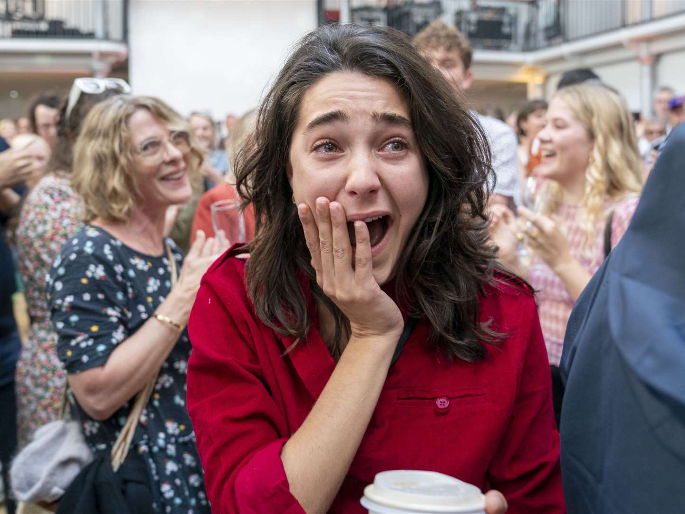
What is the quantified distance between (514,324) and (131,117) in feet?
5.43

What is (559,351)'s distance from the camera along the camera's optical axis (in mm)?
2722

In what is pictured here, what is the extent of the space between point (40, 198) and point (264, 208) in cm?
176

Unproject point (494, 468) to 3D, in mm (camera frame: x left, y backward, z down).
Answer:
(-286, -1399, 396)

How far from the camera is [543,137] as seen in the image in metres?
3.12

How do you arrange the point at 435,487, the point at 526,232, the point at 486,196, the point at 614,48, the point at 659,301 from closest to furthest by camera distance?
the point at 659,301 < the point at 435,487 < the point at 486,196 < the point at 526,232 < the point at 614,48

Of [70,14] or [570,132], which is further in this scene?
[70,14]

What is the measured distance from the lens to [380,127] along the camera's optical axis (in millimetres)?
1326

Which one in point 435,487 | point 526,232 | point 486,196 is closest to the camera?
point 435,487

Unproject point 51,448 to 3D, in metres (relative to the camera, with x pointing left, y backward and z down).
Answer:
(0.81, -2.11, 0.53)

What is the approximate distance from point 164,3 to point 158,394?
1675 cm

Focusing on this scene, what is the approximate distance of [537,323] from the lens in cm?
148

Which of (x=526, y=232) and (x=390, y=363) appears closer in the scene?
(x=390, y=363)

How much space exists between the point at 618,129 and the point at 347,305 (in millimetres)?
2170

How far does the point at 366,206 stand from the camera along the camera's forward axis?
4.27 ft

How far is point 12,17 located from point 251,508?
2054 cm

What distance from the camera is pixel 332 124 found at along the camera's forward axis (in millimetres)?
1314

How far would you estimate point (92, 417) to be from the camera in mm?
2090

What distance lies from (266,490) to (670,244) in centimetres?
73

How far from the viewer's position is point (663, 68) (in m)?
16.3

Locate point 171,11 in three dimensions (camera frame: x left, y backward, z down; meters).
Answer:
(3.90, -17.29, -5.61)

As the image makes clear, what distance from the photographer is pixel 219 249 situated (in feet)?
7.55

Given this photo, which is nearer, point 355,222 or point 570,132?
point 355,222
